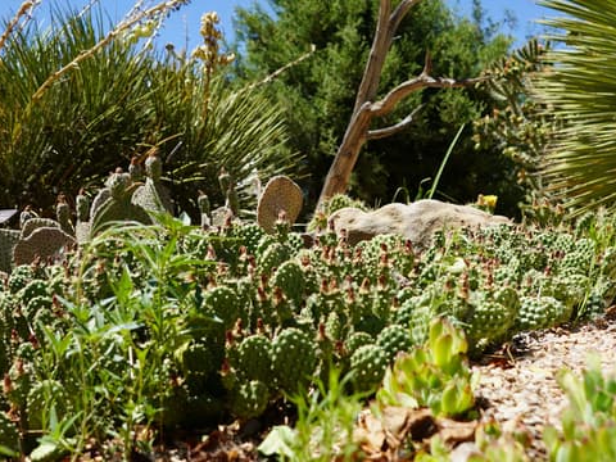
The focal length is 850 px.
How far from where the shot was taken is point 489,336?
2.53 m

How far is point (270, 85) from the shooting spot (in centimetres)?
1436

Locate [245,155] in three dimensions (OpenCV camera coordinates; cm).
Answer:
(-49, -59, 664)

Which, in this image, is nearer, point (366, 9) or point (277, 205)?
point (277, 205)

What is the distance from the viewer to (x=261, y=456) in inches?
80.2

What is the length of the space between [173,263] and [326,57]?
1280cm

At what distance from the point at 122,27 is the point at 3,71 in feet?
2.82

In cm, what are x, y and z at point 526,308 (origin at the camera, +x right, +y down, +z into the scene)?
(71, 25, 280)

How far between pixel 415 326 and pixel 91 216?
2002mm

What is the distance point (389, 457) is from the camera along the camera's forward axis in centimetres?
186

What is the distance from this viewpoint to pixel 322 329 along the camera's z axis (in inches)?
84.5

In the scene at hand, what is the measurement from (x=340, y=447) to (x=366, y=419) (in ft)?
0.49

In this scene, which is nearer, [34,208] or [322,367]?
[322,367]

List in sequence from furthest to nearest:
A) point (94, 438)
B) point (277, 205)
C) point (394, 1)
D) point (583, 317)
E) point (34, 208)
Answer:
1. point (394, 1)
2. point (34, 208)
3. point (277, 205)
4. point (583, 317)
5. point (94, 438)

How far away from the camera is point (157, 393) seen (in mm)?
2183

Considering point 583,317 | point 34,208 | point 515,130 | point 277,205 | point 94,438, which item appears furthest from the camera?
point 515,130

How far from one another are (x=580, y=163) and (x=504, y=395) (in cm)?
402

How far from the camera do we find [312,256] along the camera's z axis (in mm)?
3145

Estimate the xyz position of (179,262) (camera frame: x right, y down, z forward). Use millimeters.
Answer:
(-324, 79, 2131)

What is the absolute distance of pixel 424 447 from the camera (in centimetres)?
186

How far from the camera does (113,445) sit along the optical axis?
2.06 m

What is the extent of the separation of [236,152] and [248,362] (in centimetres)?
457

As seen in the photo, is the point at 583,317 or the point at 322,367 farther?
the point at 583,317
